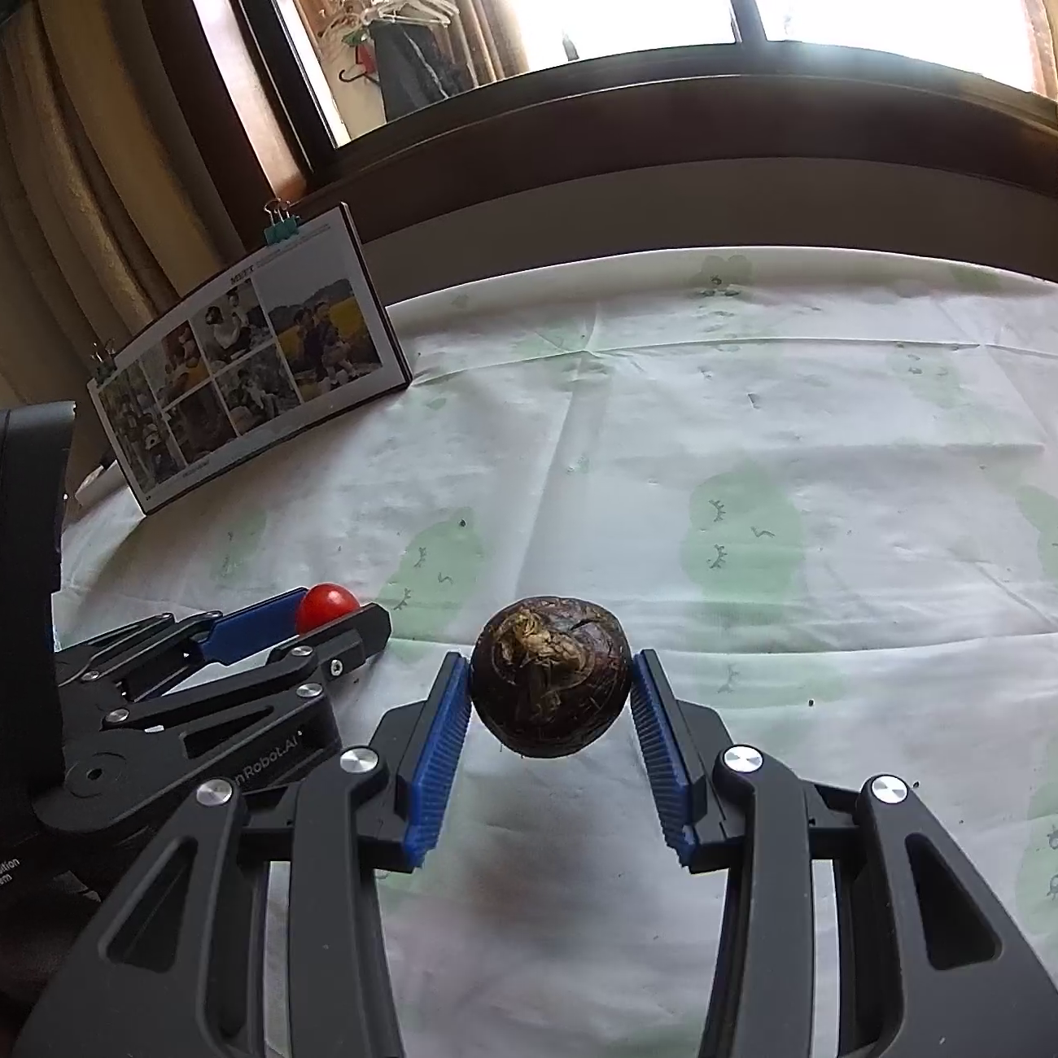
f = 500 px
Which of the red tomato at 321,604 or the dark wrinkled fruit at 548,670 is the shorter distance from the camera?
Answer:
dark wrinkled fruit
